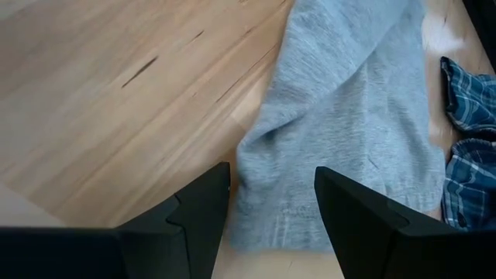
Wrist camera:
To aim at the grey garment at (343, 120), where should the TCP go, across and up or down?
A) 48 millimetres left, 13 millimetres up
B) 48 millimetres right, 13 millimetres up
B) 48 millimetres right, 13 millimetres up
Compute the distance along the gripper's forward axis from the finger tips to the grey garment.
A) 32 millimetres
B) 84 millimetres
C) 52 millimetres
C) 52 millimetres
